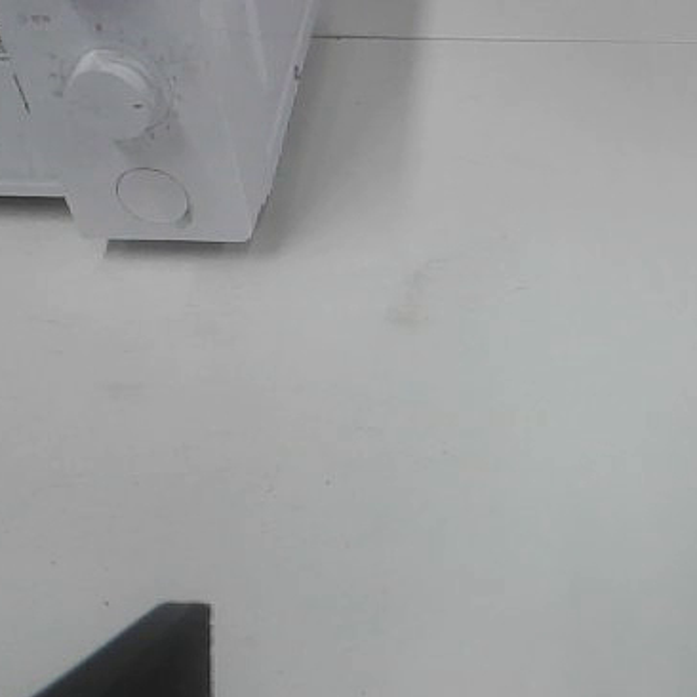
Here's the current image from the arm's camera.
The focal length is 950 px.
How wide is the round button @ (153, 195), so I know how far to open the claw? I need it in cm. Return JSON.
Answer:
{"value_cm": 3.5}
